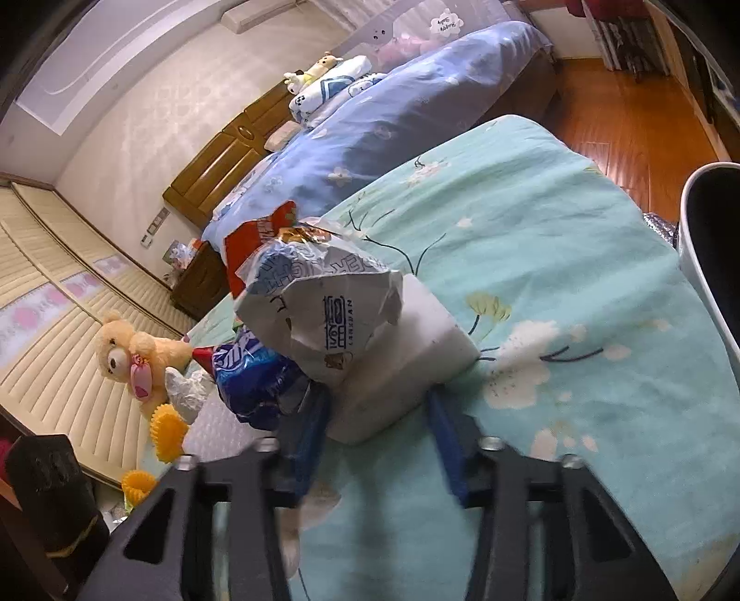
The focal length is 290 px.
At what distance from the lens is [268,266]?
0.328 feet

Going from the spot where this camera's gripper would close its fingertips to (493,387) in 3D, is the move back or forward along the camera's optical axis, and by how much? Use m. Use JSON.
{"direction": "back", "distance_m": 0.024}

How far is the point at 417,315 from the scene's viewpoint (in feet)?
0.383

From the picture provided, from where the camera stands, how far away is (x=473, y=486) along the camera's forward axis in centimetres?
6.3

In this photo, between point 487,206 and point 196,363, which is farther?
point 196,363

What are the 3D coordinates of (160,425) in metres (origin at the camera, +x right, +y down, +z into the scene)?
(-0.251, 0.125, 0.245)

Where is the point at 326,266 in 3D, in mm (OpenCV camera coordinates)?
(-18, -18, 101)

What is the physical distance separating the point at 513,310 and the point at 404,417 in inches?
2.74

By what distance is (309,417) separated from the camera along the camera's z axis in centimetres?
9.3

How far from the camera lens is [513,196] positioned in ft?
0.499

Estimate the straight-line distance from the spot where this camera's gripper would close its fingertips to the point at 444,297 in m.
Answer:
0.063

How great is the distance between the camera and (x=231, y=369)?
116mm

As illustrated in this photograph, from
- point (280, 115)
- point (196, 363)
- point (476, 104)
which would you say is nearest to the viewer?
point (196, 363)

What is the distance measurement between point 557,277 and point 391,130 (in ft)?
1.731

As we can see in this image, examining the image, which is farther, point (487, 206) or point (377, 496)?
point (487, 206)

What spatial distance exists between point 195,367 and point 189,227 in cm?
196.9

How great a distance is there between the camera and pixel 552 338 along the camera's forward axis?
9.8cm

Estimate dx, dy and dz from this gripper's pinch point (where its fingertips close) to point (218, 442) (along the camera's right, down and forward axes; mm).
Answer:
(-90, 34, 4)

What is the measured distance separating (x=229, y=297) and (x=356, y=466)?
1.346ft

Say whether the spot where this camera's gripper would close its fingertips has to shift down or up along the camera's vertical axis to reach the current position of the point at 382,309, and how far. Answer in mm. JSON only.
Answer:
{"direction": "up", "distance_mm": 40}

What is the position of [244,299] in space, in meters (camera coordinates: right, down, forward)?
(-0.050, -0.007, 0.102)

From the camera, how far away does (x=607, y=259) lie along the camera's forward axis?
9.6 cm

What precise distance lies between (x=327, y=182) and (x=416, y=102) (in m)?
0.303

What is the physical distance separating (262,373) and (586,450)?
13.2cm

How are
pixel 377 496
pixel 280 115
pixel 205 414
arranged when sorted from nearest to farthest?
1. pixel 377 496
2. pixel 205 414
3. pixel 280 115

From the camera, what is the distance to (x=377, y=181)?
0.293 m

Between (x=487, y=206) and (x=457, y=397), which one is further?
(x=487, y=206)
